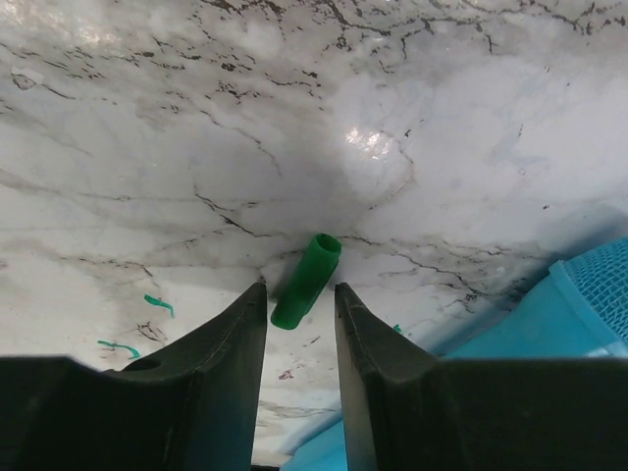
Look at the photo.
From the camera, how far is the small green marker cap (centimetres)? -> 13.6
